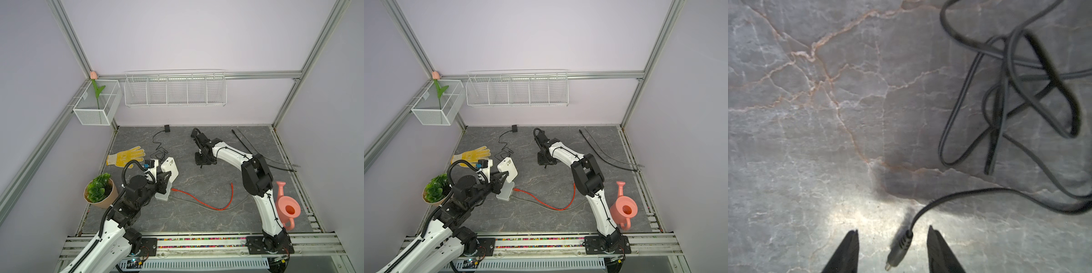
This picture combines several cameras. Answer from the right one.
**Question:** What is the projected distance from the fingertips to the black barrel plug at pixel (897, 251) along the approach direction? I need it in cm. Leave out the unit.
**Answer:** 1.2

